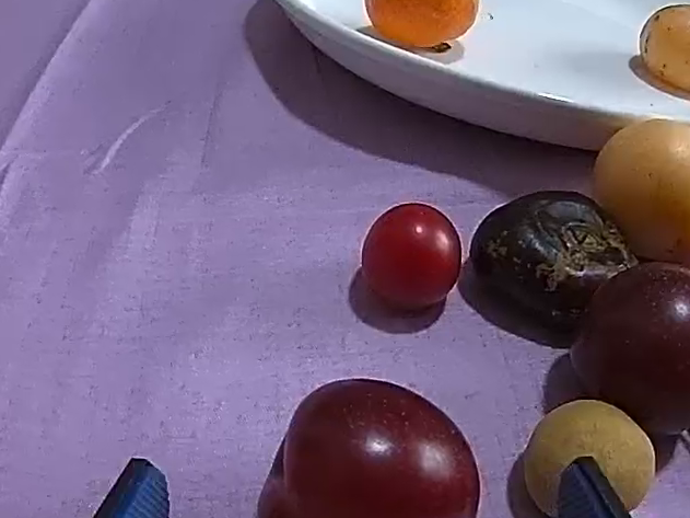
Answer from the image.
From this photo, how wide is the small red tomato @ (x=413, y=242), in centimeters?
around 2.5 centimeters

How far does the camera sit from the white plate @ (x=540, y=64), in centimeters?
around 27.6 centimeters

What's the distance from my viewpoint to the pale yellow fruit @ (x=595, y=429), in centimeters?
around 13.0 centimeters

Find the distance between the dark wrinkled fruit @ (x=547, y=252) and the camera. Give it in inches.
around 6.6 inches

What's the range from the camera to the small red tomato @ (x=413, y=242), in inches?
around 6.5 inches

